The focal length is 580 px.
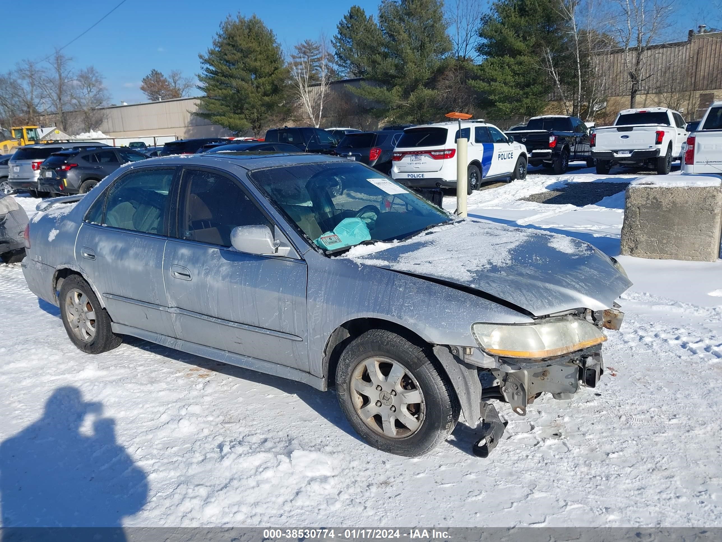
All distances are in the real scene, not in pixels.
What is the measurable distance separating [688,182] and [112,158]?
16800 millimetres

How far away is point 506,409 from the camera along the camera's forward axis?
3814mm

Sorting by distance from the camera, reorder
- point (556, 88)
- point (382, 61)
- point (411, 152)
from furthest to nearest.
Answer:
point (382, 61), point (556, 88), point (411, 152)

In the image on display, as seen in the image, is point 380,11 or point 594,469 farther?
point 380,11

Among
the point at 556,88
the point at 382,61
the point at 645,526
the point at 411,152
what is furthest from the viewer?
the point at 382,61

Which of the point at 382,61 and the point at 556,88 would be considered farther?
the point at 382,61

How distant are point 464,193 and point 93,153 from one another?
48.2 feet

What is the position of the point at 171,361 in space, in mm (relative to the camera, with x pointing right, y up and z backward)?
(-1597, -761, -4898)

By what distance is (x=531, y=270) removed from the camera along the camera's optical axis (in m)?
3.27

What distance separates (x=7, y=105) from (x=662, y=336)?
86.2 meters

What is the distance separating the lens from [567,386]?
3150 millimetres

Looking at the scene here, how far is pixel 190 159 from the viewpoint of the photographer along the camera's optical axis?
4.40 meters

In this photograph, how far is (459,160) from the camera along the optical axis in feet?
23.6

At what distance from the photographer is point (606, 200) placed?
11.7m

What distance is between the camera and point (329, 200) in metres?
4.08

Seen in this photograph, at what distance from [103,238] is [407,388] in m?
2.91

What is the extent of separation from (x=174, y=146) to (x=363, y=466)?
21548 millimetres

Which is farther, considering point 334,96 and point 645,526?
point 334,96

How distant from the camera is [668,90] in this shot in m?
32.7

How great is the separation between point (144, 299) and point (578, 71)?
3184 cm

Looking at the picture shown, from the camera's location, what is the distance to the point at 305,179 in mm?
4160

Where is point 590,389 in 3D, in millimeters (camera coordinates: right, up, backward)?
(1597, -820, -4027)

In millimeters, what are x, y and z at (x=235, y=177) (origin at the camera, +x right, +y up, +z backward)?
(-864, 644, -3996)
